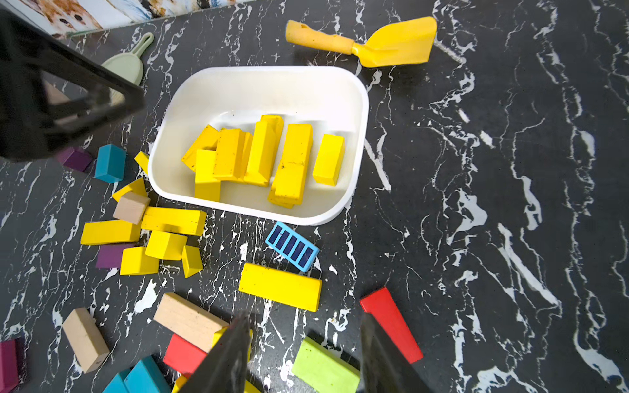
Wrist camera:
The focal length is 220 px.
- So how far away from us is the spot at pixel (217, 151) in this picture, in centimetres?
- About 27.0 centimetres.
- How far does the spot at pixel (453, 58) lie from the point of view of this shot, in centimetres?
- Maybe 27.8 centimetres.
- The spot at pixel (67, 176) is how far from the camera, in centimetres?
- It's roughly 38.5 centimetres from the lens.
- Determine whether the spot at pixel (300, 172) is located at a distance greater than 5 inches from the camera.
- Yep
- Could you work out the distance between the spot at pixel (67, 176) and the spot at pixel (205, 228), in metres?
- Looks like 0.306 metres.
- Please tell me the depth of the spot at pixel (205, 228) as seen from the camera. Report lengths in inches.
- Somewhere near 11.6 inches.
